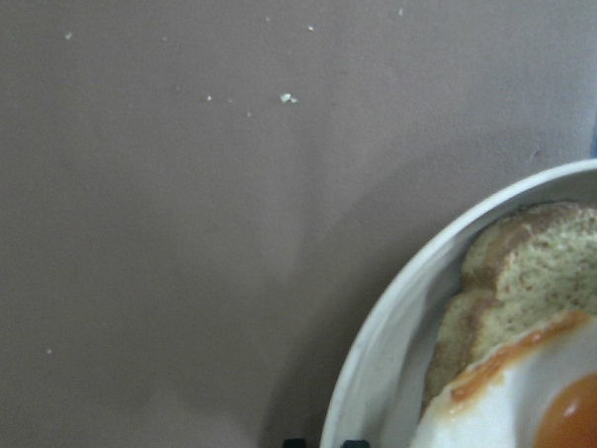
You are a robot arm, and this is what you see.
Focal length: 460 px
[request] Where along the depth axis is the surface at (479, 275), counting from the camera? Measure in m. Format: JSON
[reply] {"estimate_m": 0.140}
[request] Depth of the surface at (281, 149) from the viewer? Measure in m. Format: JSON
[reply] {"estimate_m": 0.152}
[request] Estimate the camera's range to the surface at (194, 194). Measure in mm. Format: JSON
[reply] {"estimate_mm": 147}
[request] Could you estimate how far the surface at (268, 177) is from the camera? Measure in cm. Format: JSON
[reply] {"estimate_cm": 15.2}
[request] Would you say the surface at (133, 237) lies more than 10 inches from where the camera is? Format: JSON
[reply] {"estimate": false}
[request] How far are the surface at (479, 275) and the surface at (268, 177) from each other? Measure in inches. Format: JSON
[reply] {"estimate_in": 2.9}
